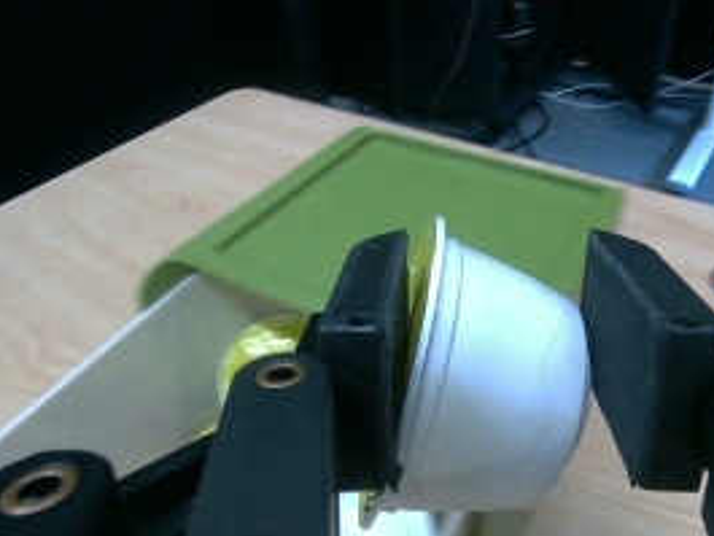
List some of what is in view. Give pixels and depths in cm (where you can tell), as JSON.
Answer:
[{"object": "green lid", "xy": [408, 216]}, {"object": "open box", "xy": [98, 391], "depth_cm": 21.8}]

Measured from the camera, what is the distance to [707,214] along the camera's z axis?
0.41 m

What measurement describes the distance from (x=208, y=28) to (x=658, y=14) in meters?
1.09

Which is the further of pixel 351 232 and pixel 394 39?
pixel 394 39

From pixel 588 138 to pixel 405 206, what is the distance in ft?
5.25

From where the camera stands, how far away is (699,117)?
168.2 cm

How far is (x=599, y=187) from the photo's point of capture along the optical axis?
9.29 inches

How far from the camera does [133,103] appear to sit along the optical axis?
3.788ft

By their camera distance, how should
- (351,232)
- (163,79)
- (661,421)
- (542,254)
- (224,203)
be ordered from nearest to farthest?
(661,421) < (542,254) < (351,232) < (224,203) < (163,79)

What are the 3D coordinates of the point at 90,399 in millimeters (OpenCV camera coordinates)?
(-90, 45, 216)

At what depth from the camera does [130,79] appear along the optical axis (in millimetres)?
1139

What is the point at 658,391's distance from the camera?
69 mm

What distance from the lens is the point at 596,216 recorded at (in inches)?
8.66

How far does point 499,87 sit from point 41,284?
4.433 feet

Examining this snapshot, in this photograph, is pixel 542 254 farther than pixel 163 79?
No

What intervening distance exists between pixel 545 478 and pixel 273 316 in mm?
191

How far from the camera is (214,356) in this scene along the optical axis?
257 millimetres

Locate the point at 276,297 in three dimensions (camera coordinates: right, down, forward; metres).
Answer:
(-0.026, 0.010, 0.204)
